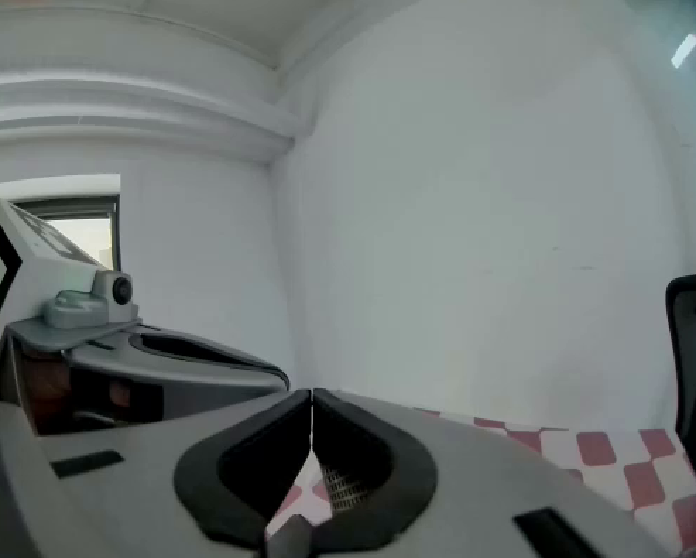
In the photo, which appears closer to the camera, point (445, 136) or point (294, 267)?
point (445, 136)

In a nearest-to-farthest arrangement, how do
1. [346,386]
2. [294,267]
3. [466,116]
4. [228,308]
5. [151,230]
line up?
[466,116], [151,230], [228,308], [346,386], [294,267]

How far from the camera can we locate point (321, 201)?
128.4cm

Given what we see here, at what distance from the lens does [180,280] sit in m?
0.996

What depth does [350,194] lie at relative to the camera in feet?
3.781

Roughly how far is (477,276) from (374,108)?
3.193 ft

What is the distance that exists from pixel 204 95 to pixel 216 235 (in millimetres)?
830

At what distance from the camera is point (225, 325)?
119.9 centimetres

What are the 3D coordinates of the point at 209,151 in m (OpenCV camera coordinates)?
(-0.929, -0.904, 1.162)

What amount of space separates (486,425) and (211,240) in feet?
4.954

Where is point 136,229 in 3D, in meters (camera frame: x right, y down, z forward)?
(-1.132, -0.281, 0.803)

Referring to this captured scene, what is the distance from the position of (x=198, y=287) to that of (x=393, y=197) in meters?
1.203

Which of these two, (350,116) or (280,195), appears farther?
(280,195)

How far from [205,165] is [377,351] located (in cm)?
163.0

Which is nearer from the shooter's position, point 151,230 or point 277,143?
point 151,230

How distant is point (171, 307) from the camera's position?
0.940 m

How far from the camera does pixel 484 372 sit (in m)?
0.845

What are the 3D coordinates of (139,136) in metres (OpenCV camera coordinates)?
(-1.157, -0.849, 0.733)

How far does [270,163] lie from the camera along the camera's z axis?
1.542 metres

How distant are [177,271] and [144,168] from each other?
671 millimetres

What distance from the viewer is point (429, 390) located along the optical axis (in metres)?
1.005

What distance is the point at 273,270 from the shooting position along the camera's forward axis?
60.86 inches

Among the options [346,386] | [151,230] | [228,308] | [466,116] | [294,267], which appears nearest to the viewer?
[466,116]
